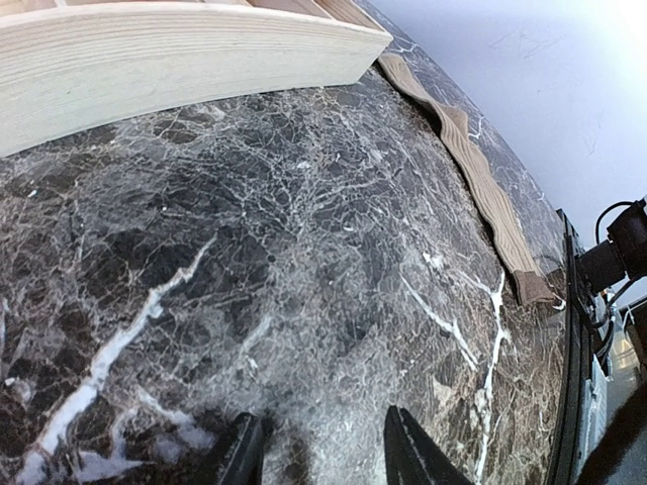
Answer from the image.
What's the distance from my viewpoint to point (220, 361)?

104 millimetres

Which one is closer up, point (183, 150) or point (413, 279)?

point (183, 150)

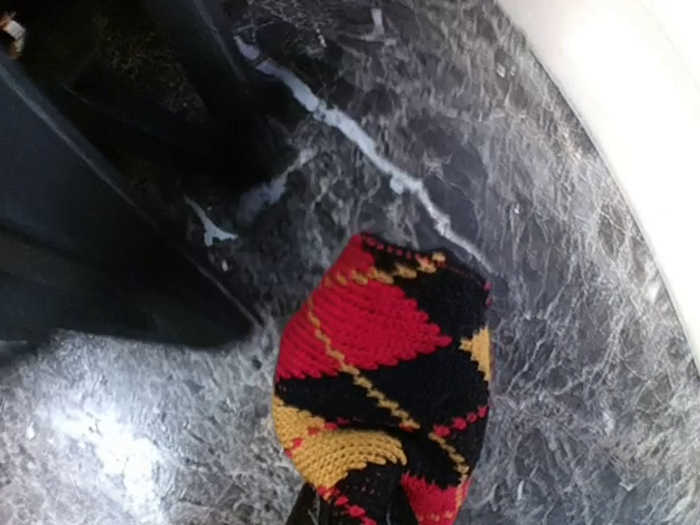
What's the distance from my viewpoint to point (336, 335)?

74 millimetres

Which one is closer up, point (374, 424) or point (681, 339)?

point (374, 424)

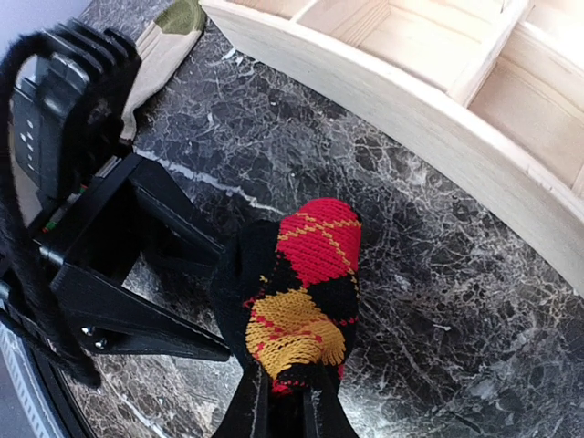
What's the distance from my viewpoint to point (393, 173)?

149 millimetres

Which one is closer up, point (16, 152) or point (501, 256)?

point (16, 152)

